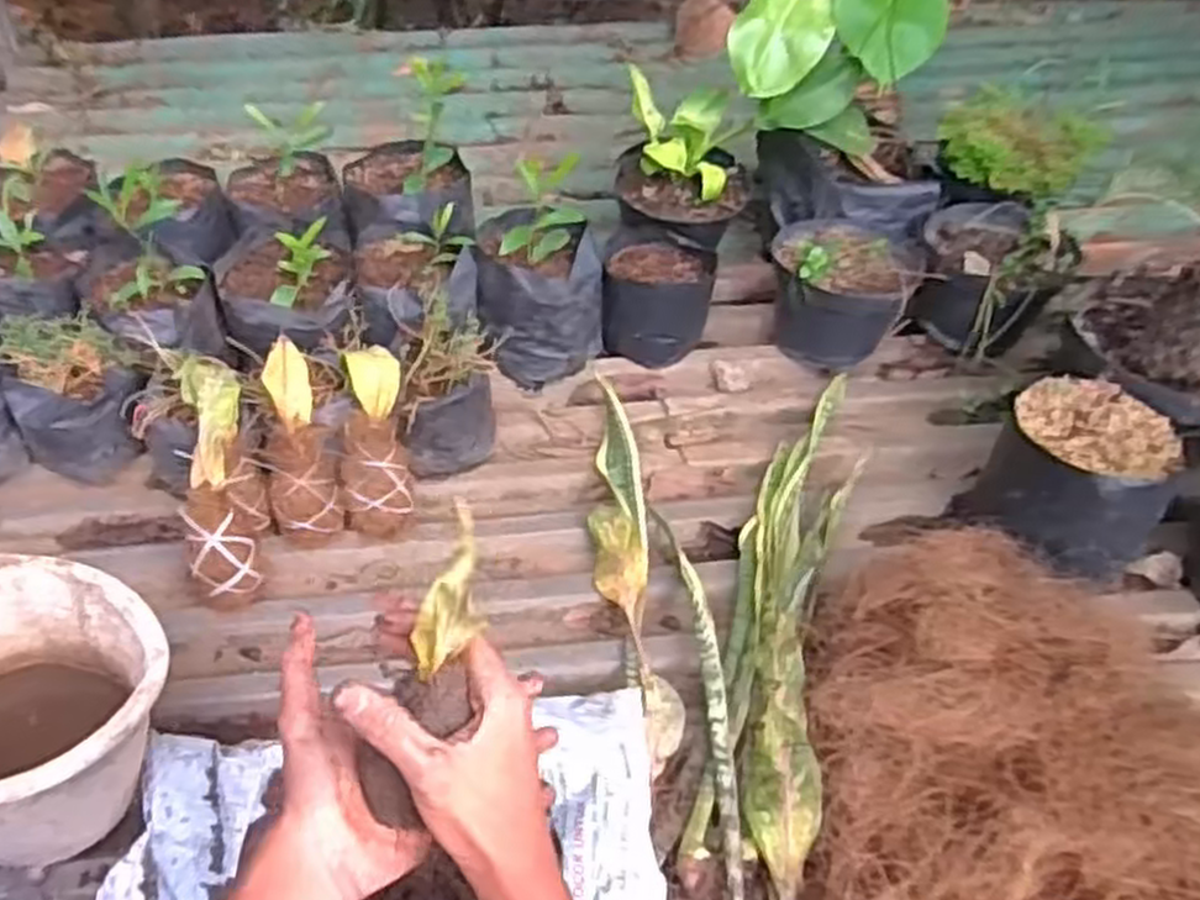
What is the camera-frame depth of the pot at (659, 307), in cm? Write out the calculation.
Edges: (655, 230), (655, 370)
True size across the line of sight ≈ 17.4 cm
Size in pixels = 370 - 230 = 140 px
Focal length ≈ 970 px
Depth = focal length × true size / size in pixels = 970 × 17.4 / 140 = 120.6 cm
